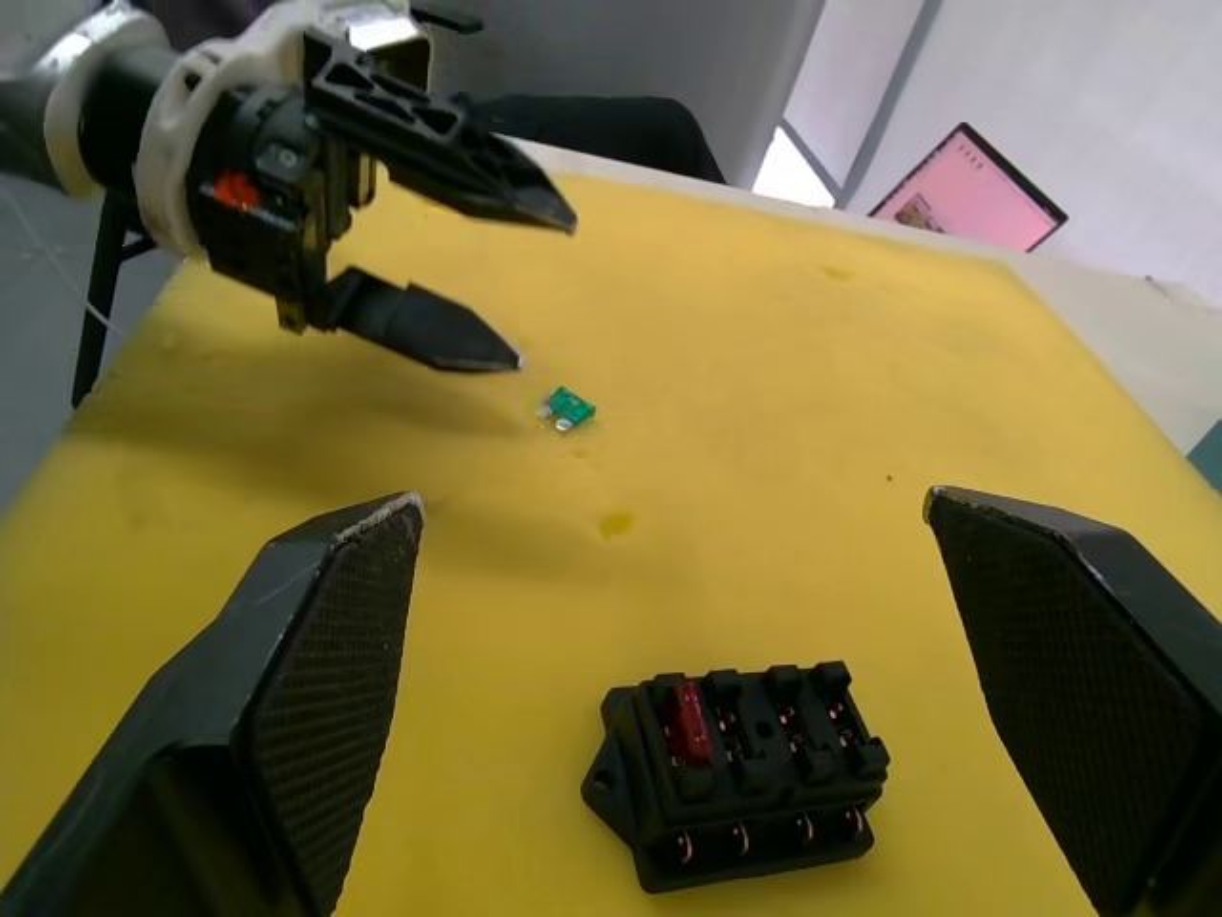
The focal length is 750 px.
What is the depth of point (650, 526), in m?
0.273
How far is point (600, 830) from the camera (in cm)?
19.0
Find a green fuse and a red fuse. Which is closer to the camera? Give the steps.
Green fuse: at (562, 405), depth ≈ 30.8 cm
Red fuse: at (690, 744), depth ≈ 17.5 cm
Compare the depths: 17.5 < 30.8
Closer to the camera: red fuse
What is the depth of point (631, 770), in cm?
18.7
